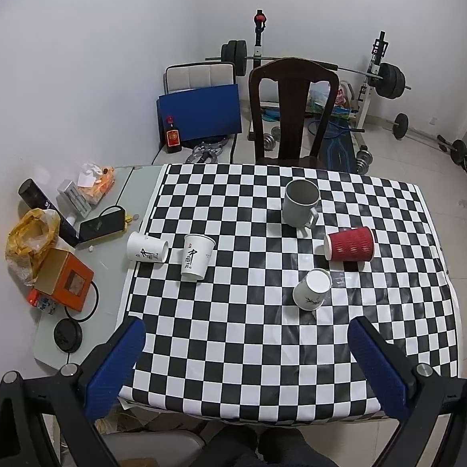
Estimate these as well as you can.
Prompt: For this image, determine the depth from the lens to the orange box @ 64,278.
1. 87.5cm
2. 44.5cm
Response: 2.

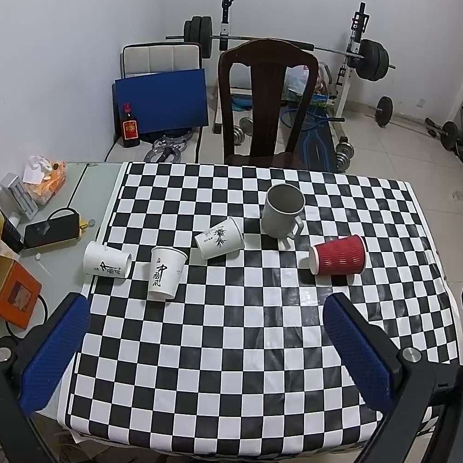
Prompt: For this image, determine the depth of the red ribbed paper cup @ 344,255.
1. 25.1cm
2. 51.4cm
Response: 2.

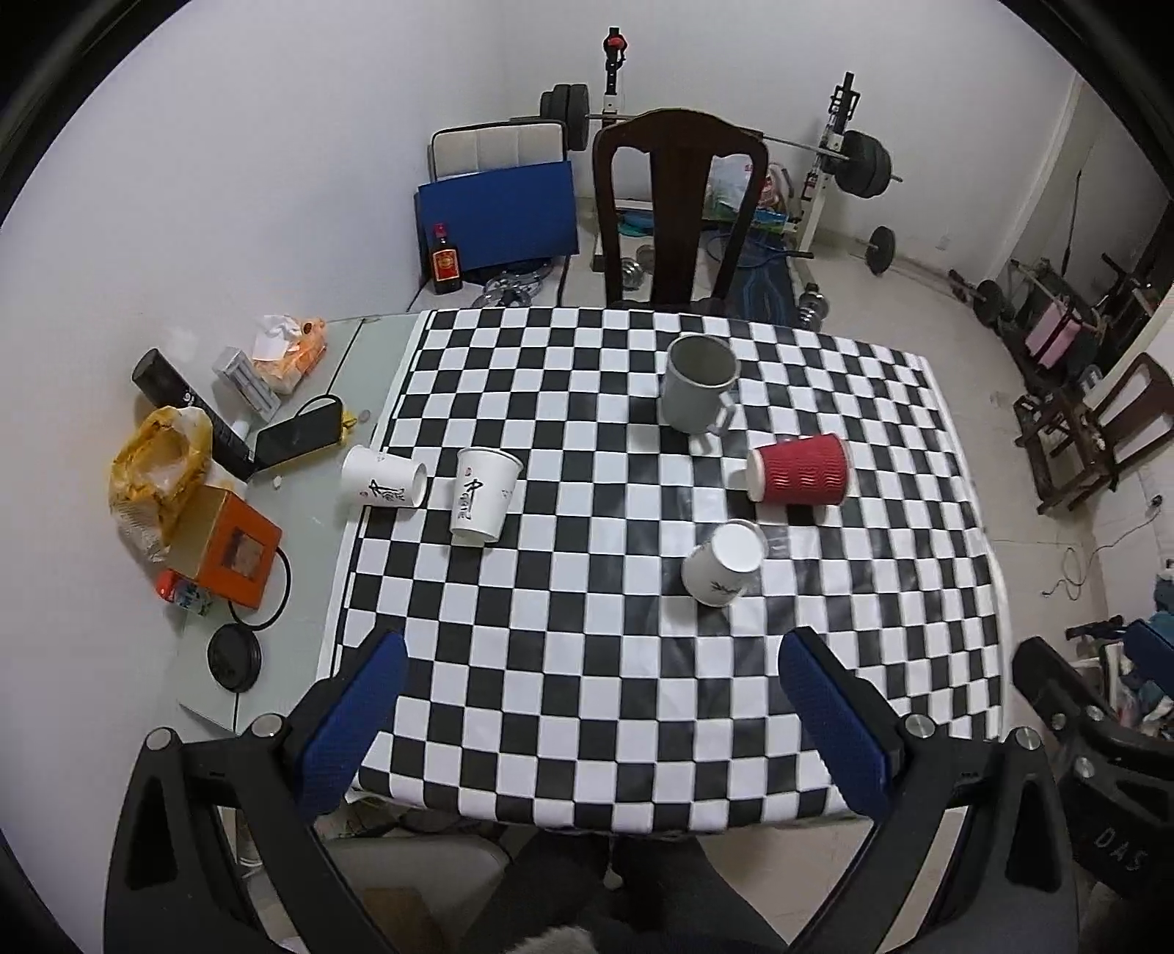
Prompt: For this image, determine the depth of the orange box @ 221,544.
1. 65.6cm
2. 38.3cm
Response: 2.

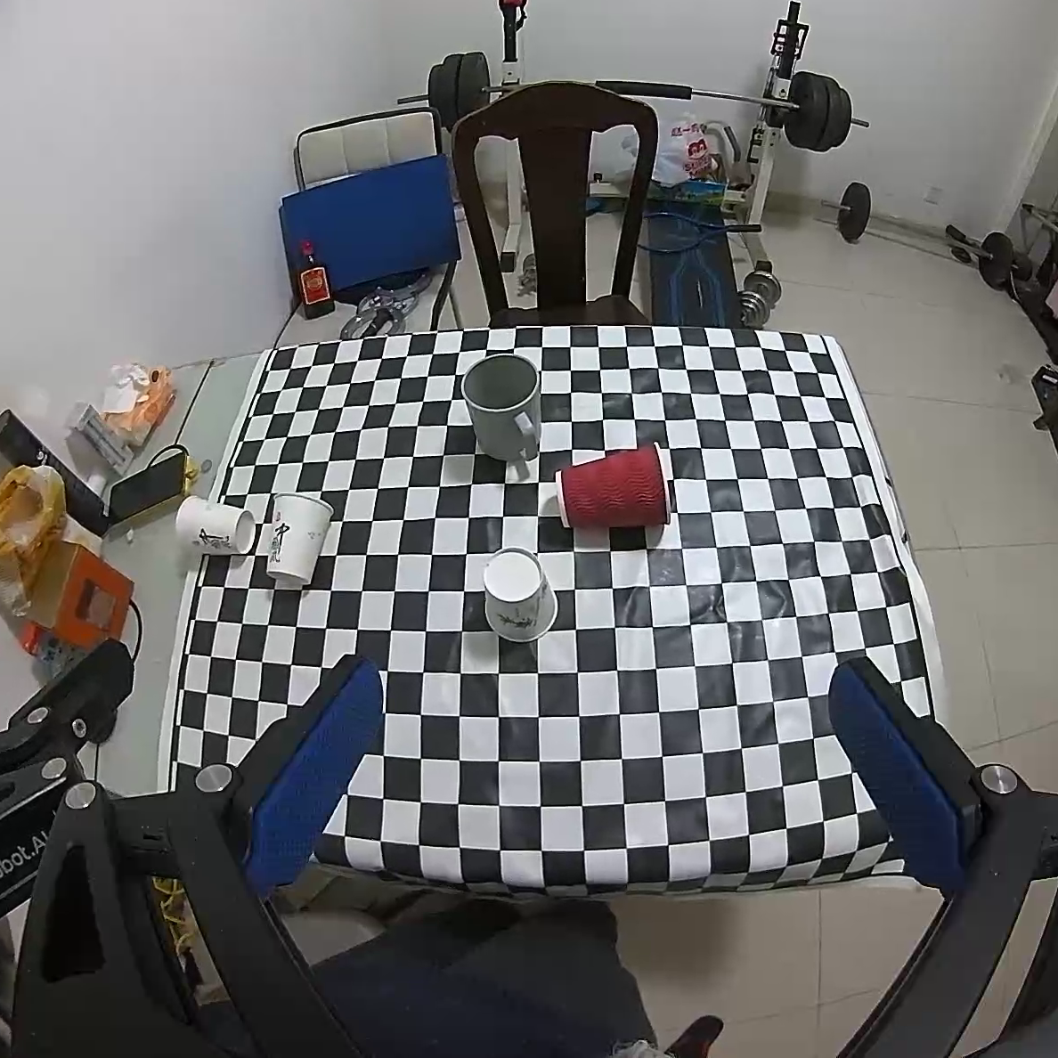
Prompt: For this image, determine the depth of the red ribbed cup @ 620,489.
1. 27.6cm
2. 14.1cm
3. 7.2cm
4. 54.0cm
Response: 4.

